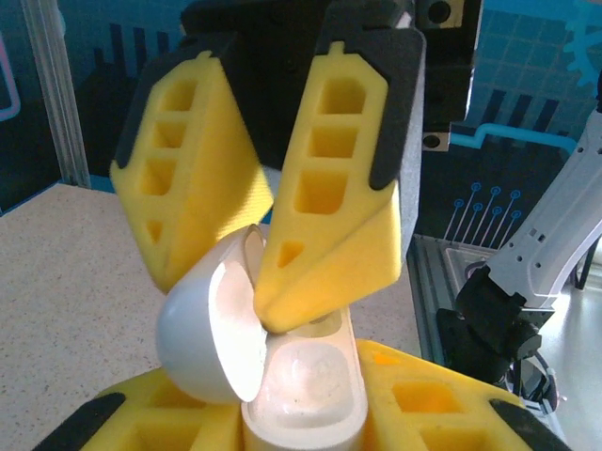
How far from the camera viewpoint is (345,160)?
74 mm

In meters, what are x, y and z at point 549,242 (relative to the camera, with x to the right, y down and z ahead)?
(0.239, 0.017, 0.349)

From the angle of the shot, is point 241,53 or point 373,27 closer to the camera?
point 373,27

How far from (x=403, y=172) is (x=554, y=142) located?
69.0cm

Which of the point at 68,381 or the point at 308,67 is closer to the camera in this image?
the point at 308,67

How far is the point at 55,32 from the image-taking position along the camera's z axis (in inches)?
24.95

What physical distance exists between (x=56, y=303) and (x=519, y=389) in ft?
1.948

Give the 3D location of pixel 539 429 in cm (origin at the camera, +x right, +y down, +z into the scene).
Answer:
(3.5, 3.0, 5.3)

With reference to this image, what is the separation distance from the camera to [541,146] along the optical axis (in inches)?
24.36

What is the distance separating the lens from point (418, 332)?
1.706 feet

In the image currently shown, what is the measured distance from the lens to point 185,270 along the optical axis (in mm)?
87

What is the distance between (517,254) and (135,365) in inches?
17.14

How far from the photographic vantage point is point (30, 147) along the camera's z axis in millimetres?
677

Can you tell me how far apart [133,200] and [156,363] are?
0.394 m

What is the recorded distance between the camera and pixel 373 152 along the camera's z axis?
7.3 cm

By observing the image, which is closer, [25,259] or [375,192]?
[375,192]

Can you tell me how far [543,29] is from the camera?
1.760 ft
